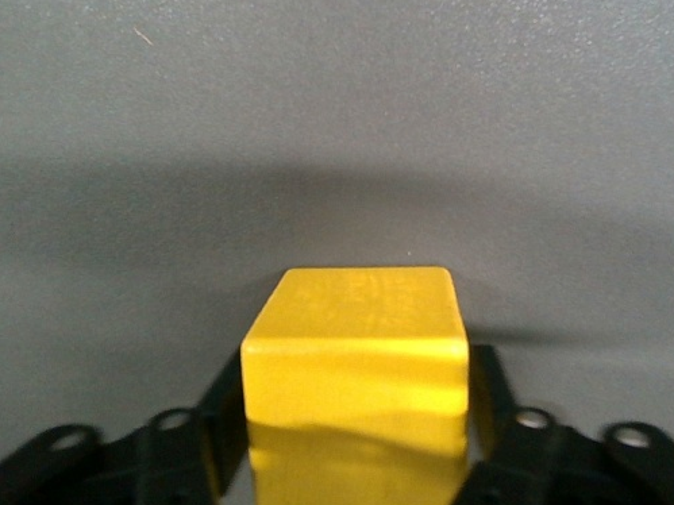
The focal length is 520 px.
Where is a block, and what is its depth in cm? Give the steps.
Position in the image: (354, 351)
Opposite edges: (245, 390), (466, 390)
Span in the image = 466 - 245 = 221 px
Physical span: about 4.9 cm
Depth = focal length * physical span / span in the image = 520 * 4.9 / 221 = 11.5 cm
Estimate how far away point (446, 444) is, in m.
0.117
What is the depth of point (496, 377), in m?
0.134
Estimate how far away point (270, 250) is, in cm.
15.9
